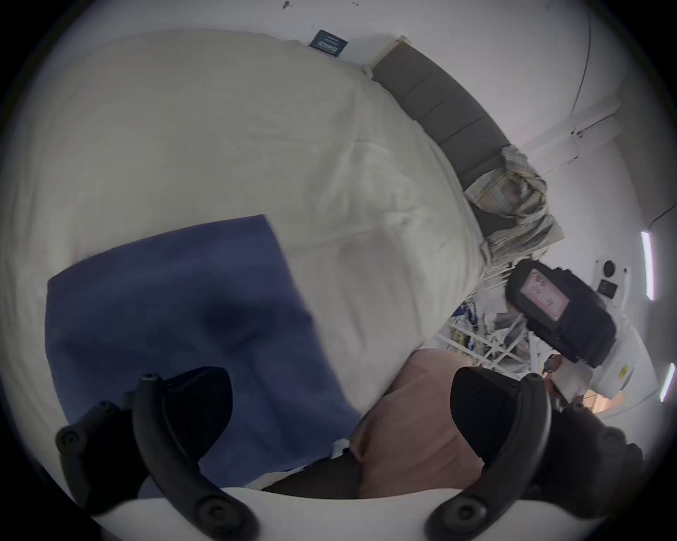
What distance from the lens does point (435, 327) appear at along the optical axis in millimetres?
327

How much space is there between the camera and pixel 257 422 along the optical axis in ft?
0.408

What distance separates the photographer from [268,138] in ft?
0.714

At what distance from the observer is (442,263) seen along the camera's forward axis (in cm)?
39.9

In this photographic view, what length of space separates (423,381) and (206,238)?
0.292 metres

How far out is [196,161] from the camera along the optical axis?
0.155 m

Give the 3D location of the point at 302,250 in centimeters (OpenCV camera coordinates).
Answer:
(-3.8, -2.2, 20.6)

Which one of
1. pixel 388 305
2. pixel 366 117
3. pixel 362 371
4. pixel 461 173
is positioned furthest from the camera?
pixel 461 173

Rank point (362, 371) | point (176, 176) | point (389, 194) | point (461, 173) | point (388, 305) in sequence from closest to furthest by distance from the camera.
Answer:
point (176, 176)
point (362, 371)
point (388, 305)
point (389, 194)
point (461, 173)

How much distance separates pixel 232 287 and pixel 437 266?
0.371 metres

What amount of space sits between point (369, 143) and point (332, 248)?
0.935 feet

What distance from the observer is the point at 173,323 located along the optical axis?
11.5cm

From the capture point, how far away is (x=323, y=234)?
0.227 metres

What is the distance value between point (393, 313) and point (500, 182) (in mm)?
628

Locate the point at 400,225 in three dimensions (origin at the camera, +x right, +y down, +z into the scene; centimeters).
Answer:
(10.8, -7.9, 33.5)

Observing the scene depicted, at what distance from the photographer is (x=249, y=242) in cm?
16.7

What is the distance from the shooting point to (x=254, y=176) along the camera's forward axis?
0.634 ft

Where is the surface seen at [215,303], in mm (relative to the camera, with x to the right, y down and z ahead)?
(-97, 26, 137)

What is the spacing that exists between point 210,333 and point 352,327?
144mm

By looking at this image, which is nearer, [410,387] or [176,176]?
[176,176]

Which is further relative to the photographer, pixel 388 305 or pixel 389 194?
pixel 389 194

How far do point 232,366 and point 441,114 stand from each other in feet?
3.179

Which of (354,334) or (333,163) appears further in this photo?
(333,163)
